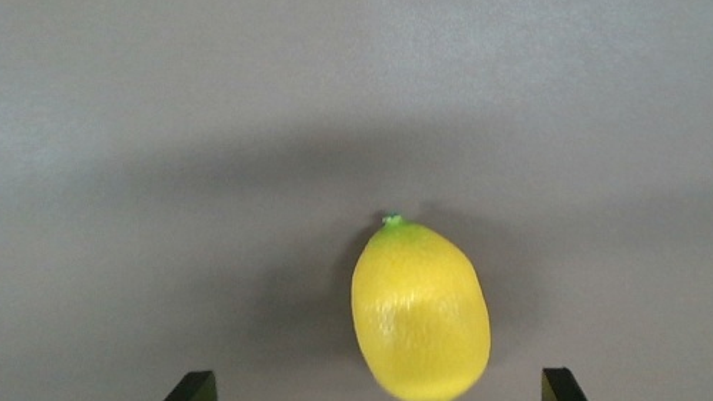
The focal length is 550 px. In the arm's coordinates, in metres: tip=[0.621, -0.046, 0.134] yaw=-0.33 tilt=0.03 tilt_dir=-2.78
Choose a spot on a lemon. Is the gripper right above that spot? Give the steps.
Lemon: at (421, 317)
Spot straight below the gripper: (393, 294)
Gap right in the image ~ 0.011 m
Gap up in the image ~ -0.009 m
Image right, in the arm's axes = (cos(yaw), sin(yaw)) = (cos(-0.33), sin(-0.33)) = (0.946, -0.324)
Image up, in the arm's axes = (-sin(yaw), cos(yaw)) = (0.324, 0.946)
Move = gap right * image right + gap up * image up = 0.011 * (0.946, -0.324) + (-0.009) * (0.324, 0.946) = (0.007, -0.012) m
New position = tip + move = (0.621, -0.046) + (0.007, -0.012) = (0.628, -0.058) m
Distance to move = sqrt(0.007**2 + (-0.012)**2) = 0.014 m
Lined up (within 0.02 m)? 0.014 < 0.02, so yes
